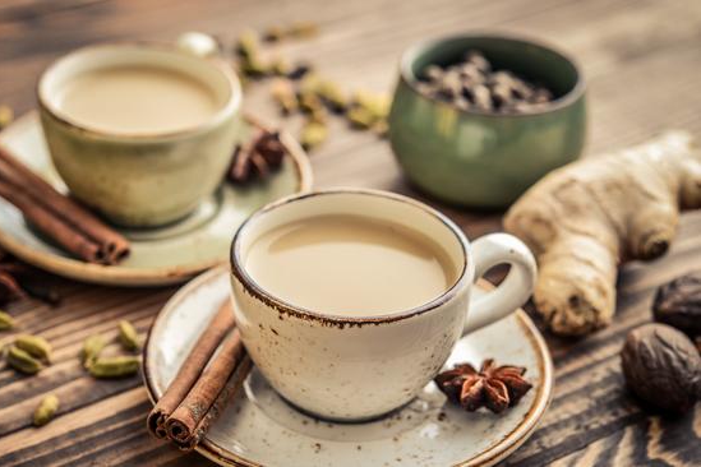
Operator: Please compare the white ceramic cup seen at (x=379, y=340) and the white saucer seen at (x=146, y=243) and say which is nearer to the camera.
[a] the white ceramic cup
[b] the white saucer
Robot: [a] the white ceramic cup
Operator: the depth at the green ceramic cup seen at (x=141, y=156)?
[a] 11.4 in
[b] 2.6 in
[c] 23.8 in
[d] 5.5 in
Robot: [c] 23.8 in
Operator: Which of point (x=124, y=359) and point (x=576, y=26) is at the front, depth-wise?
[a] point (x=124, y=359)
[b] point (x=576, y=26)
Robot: [a] point (x=124, y=359)
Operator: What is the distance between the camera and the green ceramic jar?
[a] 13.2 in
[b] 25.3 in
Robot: [b] 25.3 in
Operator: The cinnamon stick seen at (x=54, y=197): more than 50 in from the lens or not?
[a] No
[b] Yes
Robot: [a] No
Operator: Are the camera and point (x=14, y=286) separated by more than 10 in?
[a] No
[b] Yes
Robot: [b] Yes
